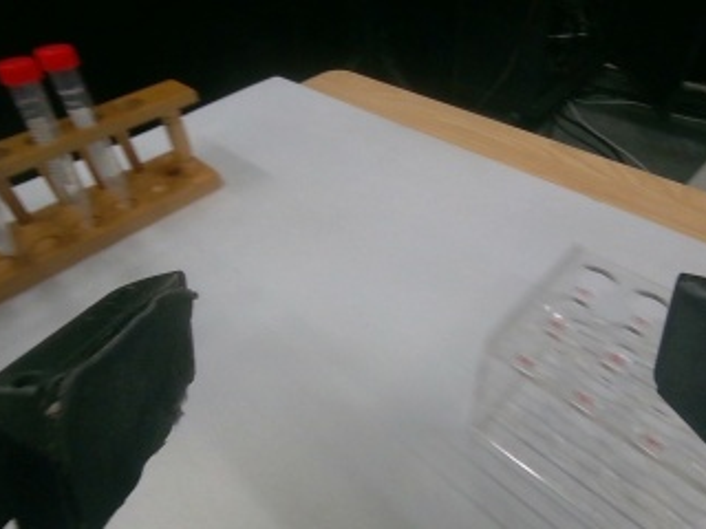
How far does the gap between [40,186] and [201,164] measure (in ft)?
0.486

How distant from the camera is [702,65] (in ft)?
5.532

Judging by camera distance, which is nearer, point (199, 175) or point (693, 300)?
point (693, 300)

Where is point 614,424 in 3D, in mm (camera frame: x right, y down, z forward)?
(93, 57, 165)

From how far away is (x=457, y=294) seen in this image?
0.305m

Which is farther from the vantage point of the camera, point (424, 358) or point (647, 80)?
point (647, 80)

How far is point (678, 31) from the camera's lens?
1.335 metres

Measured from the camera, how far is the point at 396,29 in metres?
1.453

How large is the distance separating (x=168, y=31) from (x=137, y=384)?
4.083ft

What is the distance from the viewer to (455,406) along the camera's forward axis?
9.79 inches

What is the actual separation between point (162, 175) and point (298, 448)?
0.892 ft

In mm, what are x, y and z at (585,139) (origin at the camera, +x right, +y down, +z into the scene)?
(796, -426, 1595)

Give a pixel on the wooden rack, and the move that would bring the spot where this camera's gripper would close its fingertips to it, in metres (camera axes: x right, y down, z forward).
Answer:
(71, 219), offset (-0.227, -0.041, 0.260)

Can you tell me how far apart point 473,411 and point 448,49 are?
1403mm

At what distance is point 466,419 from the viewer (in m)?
0.243

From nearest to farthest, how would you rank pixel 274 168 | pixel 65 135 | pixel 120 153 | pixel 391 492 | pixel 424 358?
pixel 391 492 → pixel 424 358 → pixel 65 135 → pixel 274 168 → pixel 120 153

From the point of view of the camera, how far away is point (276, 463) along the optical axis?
23.5cm

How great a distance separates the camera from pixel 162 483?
0.233 metres
